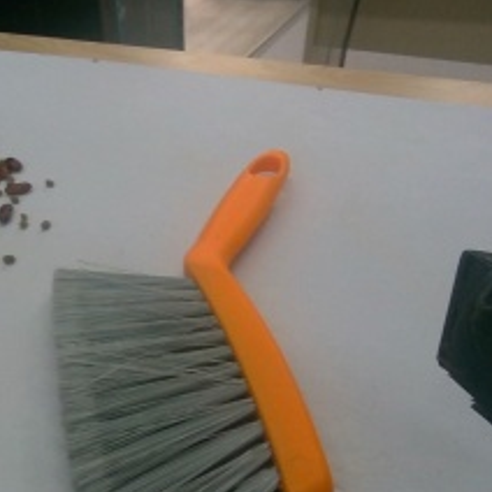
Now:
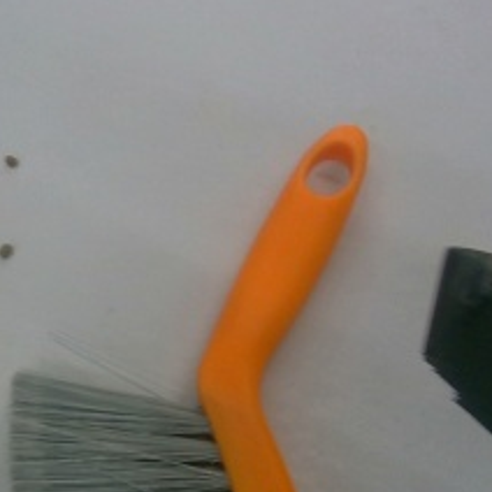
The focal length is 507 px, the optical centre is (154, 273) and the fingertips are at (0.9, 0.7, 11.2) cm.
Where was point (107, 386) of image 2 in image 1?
[124, 272]
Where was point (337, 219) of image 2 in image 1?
[273, 189]
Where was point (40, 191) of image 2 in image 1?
[70, 196]
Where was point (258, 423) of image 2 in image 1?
[233, 283]
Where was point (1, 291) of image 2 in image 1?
[42, 245]
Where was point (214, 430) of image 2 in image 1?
[200, 286]
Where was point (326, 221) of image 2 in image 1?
[266, 188]
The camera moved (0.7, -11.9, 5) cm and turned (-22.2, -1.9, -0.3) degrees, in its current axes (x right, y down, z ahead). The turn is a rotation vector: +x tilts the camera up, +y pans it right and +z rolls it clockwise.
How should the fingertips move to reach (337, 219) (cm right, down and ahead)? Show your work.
Match in image 1: (273, 189)
Lens distortion: small
Corrected for the turn = (273, 189) rotated by (22.2, 1.9, 0.3) degrees = (313, -40)
Parallax in y = -40 - 219 = -259 px
Pixels from centre = -40 - 273 = -313 px
Depth = (focal length * move down - pixels from centre * move ahead) / parallax = (507 * (-11.9) - (-313) * 5) / (-259) = (-6033.3 - (-1565)) / (-259) = -4468.3 / (-259) = 17.3 cm
Right of the camera = (x - centre x) * depth / focal length = (337 - 154) * 17.3 / 507 = 6.2 cm
Down from the camera = (y - centre y) * depth / focal length = (219 - 273) * 17.3 / 507 = -1.8 cm
From the fingertips = (right, down, depth) - fingertips = (6.2, -1.8, 17.3) - (0.9, 0.7, 11.2) = (5.3, -2.5, 6.1) cm
Would the fingertips close on that exact spot? no
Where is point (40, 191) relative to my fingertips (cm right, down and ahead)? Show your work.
Match in image 1: (70, 196)
Lens distortion: small
Corrected for the turn = (70, 196) rotated by (22.2, 1.9, 0.3) degrees = (77, -29)
Parallax in y = -29 - 191 = -220 px
Pixels from centre = -29 - 273 = -302 px
Depth = (focal length * move down - pixels from centre * move ahead) / parallax = (507 * (-11.9) - (-302) * 5) / (-220) = (-6033.3 - (-1510)) / (-220) = -4523.3 / (-220) = 20.6 cm
Right of the camera = (x - centre x) * depth / focal length = (40 - 154) * 20.6 / 507 = -4.6 cm
Down from the camera = (y - centre y) * depth / focal length = (191 - 273) * 20.6 / 507 = -3.3 cm
From the fingertips = (right, down, depth) - fingertips = (-4.6, -3.3, 20.6) - (0.9, 0.7, 11.2) = (-5.5, -4.0, 9.4) cm
Would the fingertips close on that exact spot? no
